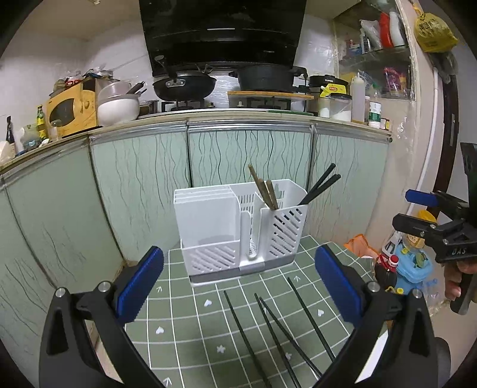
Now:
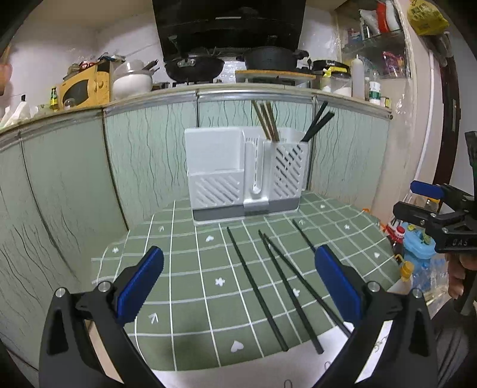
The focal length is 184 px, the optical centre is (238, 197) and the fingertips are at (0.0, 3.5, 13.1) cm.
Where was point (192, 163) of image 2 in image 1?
[184, 232]
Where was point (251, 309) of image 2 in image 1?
[249, 372]
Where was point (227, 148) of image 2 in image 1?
[222, 215]
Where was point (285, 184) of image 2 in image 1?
[281, 245]
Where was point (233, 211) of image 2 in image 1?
[229, 273]
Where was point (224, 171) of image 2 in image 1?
[220, 242]
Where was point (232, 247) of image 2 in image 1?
[230, 313]
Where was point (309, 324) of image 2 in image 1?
[297, 382]
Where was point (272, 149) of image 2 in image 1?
[270, 217]
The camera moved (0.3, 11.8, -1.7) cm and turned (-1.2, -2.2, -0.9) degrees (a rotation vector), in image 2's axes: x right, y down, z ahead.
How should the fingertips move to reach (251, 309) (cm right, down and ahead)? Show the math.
In image 1: (249, 372)
Lens distortion: too large to triangulate
Depth ≈ 20.5 cm
Right of the camera ≈ 1.7 cm
Down from the camera ≈ 14.3 cm
From the fingertips = (right, down, depth) − fingertips = (1.7, 14.3, 20.5) − (0.0, 3.5, 13.1) = (1.7, 10.8, 7.4) cm
Between the fingers? no
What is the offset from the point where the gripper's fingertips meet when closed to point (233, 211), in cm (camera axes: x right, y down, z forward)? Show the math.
In image 1: (229, 273)
Lens distortion: too large to triangulate
Depth ≈ 37.1 cm
Right of the camera = (x − centre x) × depth / focal length = (233 − 238) × 37.1 / 184 = -1.0 cm
Down from the camera = (y − centre y) × depth / focal length = (211 − 197) × 37.1 / 184 = 2.8 cm
From the fingertips = (right, down, depth) − fingertips = (-1.0, 2.8, 37.1) − (0.0, 3.5, 13.1) = (-1.0, -0.7, 24.0) cm
Between the fingers? no
